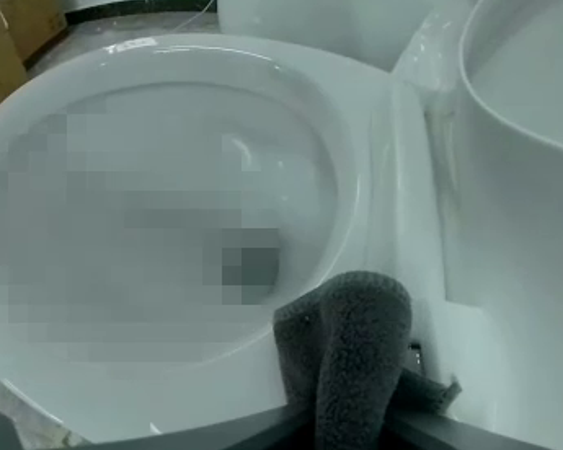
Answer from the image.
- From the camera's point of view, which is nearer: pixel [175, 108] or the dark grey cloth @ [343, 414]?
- the dark grey cloth @ [343, 414]
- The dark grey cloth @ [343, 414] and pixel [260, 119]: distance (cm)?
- 29.7 centimetres
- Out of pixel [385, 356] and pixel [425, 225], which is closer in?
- pixel [385, 356]
